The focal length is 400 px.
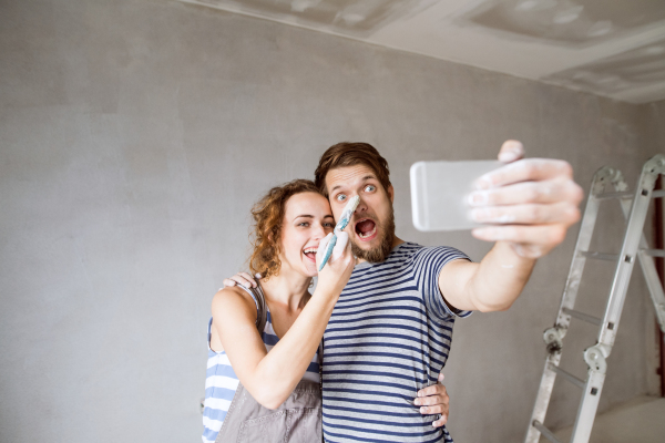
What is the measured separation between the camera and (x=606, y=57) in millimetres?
2697

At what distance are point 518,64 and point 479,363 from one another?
2.07 m

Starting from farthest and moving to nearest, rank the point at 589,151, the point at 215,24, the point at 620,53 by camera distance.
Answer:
1. the point at 589,151
2. the point at 620,53
3. the point at 215,24

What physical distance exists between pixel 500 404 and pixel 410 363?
7.42ft

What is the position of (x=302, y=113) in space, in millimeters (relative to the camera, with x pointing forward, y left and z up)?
(2098, 158, 561)

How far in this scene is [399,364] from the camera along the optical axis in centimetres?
105

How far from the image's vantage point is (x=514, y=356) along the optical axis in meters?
2.93

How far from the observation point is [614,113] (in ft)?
11.4

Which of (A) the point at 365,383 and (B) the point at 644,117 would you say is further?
(B) the point at 644,117

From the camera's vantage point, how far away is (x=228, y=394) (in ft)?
3.72

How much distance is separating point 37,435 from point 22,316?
452mm

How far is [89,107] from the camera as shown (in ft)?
5.27

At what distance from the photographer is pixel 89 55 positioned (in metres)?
1.62

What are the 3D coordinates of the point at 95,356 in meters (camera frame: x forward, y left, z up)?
(1.60, 0.94, -0.53)

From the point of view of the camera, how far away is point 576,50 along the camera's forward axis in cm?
258

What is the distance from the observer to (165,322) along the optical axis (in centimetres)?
174

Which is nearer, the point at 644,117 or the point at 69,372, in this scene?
the point at 69,372

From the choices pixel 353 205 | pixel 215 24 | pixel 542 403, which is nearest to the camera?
pixel 353 205

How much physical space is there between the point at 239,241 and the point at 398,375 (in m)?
1.10

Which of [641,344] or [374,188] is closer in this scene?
[374,188]

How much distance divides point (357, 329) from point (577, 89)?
3179 mm

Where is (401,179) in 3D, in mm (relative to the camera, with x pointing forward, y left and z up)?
(2445, -419, 252)

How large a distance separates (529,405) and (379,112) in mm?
2446
